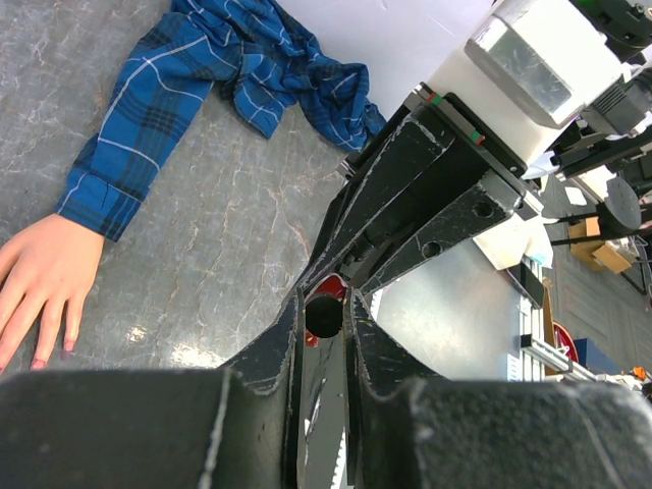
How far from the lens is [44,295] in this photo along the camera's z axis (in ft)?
1.27

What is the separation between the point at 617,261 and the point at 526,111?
3.45m

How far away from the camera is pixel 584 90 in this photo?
0.12 meters

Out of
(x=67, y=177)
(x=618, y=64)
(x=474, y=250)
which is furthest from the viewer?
(x=474, y=250)

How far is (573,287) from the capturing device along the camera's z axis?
2.79m

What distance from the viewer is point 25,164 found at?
0.45 meters

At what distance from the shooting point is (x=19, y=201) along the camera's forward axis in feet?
1.41

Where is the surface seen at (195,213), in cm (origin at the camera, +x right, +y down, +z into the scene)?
(-18.6, -4.4, 54.2)

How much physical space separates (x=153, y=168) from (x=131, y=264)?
117mm

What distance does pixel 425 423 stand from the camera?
1.33 inches

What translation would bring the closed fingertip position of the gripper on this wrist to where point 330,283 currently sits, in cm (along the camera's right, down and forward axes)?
(0.1, 0.1, 6.1)

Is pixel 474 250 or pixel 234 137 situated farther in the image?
pixel 474 250

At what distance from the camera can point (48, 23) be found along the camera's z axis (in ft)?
1.69

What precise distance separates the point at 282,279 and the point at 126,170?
0.25m

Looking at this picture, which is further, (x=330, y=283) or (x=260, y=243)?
(x=260, y=243)

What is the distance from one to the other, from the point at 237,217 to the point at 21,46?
33.3cm

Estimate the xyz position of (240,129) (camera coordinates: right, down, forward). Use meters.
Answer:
(-0.144, -0.184, 0.632)

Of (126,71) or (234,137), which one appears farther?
(234,137)

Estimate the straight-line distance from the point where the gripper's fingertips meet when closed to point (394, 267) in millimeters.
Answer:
61

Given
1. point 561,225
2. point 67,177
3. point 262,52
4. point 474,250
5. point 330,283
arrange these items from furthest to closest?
point 561,225, point 474,250, point 262,52, point 67,177, point 330,283

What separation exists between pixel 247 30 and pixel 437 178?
56.0cm

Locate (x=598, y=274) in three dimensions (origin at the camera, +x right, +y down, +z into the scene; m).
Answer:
(2.095, 0.226, 3.105)

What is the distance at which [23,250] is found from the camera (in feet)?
1.29

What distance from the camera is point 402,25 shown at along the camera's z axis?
0.67m

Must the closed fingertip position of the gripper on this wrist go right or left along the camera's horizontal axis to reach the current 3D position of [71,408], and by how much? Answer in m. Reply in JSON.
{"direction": "left", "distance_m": 0.020}

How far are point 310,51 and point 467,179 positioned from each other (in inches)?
24.09

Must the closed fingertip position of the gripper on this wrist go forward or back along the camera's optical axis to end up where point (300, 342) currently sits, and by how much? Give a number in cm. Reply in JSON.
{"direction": "back", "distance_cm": 5.2}
